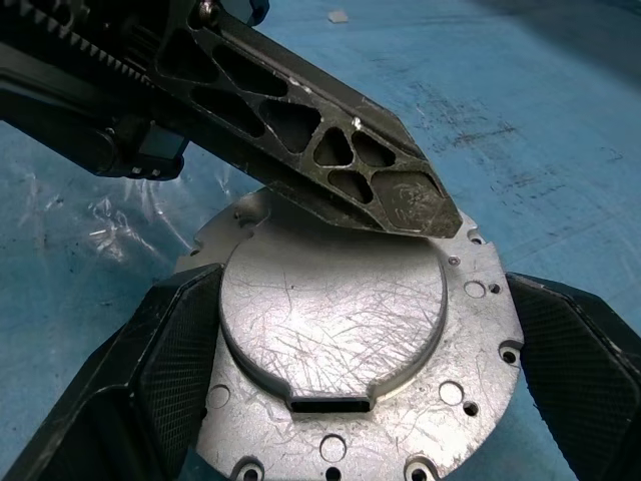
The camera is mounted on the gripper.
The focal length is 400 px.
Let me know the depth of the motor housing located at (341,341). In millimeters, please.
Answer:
approx. 81 millimeters
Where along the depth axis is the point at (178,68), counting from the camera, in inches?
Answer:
approx. 3.1 inches
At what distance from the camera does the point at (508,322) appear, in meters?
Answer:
approx. 0.087 meters
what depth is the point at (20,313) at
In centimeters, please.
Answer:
approx. 12.5 centimeters
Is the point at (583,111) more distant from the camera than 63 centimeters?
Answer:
nope
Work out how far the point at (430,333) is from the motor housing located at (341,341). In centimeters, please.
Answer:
approx. 1.9 centimeters
